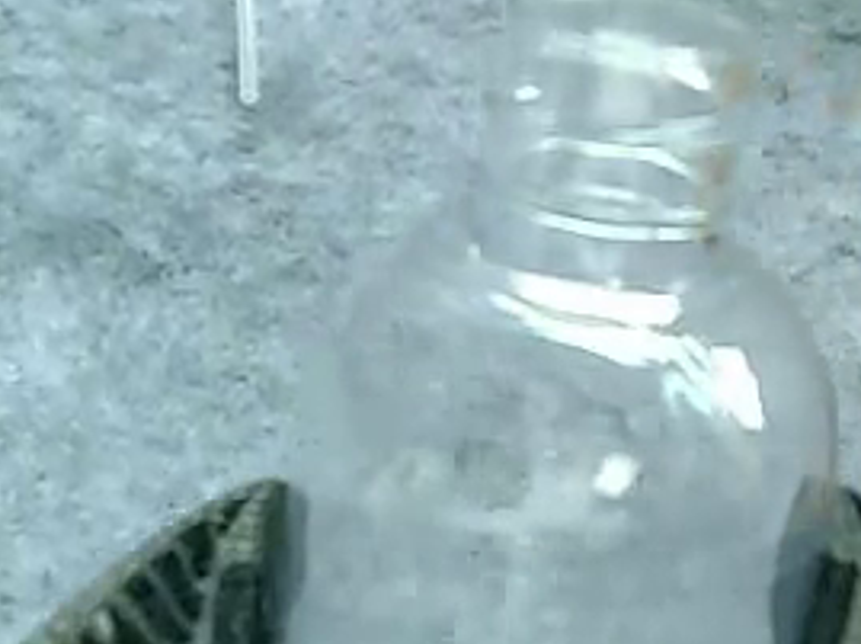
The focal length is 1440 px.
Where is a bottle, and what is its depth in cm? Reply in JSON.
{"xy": [571, 491], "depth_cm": 11.3}
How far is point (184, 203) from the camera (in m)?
0.215
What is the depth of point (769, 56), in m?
0.243
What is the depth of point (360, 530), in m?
0.117
